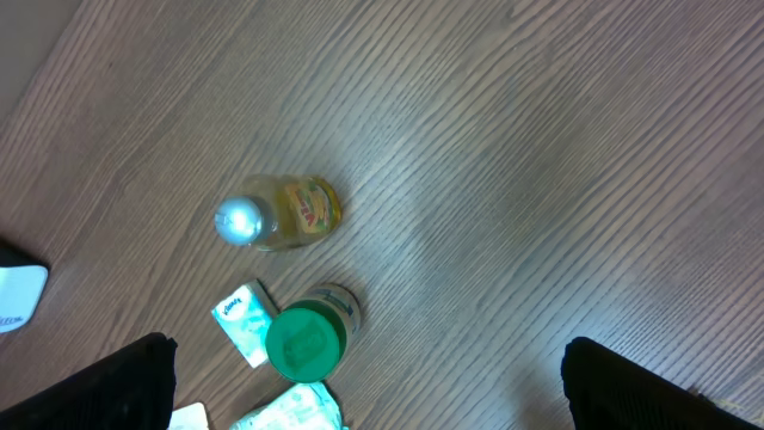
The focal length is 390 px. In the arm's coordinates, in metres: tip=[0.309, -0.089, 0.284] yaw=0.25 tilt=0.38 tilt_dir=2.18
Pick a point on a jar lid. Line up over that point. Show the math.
Jar lid: at (303, 346)
Going straight down, the gripper lands at: (420, 227)
Gap right in the image ~ -0.092 m
Gap up in the image ~ -0.094 m
Image right, in the arm's axes = (cos(yaw), sin(yaw)) = (cos(0.25), sin(0.25)) = (0.969, 0.247)
Image up, in the arm's axes = (-sin(yaw), cos(yaw)) = (-0.247, 0.969)
Move = gap right * image right + gap up * image up = -0.092 * (0.969, 0.247) + (-0.094) * (-0.247, 0.969) = (-0.066, -0.114) m
New position = tip + move = (0.309, -0.089) + (-0.066, -0.114) = (0.243, -0.203) m
Length of the move = sqrt((-0.066)**2 + (-0.114)**2) = 0.132 m
Already lined up (within 0.02 m)? 0.132 >= 0.02, so no
